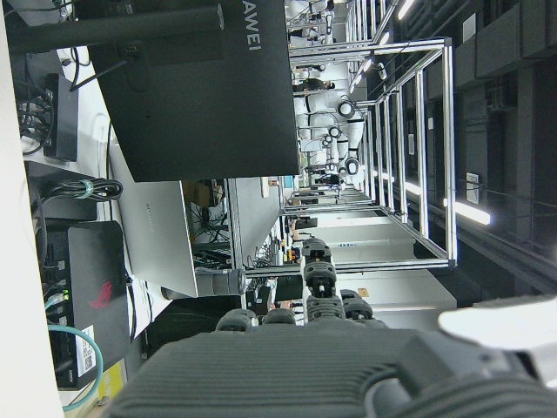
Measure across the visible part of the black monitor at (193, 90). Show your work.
Real span ~ 32.4 cm
Opposite edges: (103, 95), (291, 86)
Span in pixels = sqrt((291 - 103)**2 + (95 - 86)**2) = 188 px
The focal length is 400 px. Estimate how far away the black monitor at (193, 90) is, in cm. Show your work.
Depth = focal length * real span / span in pixels = 400 * 32.4 / 188 = 68.9 cm
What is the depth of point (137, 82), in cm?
66.0
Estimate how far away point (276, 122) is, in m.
0.668
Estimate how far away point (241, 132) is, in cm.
68.4
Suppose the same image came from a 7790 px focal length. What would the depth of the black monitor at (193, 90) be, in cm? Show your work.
Depth = focal length * real span / span in pixels = 7790 * 32.4 / 188 = 1342.5 cm
